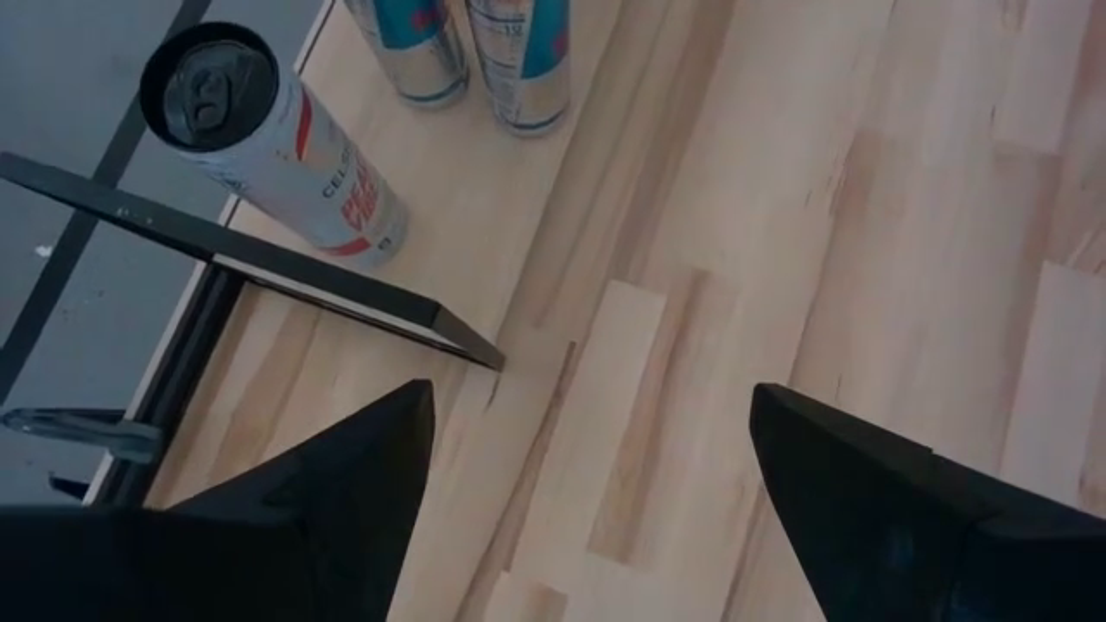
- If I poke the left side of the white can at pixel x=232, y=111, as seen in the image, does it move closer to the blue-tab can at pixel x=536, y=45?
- Yes
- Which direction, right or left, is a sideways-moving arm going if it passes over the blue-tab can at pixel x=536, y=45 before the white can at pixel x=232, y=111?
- Left
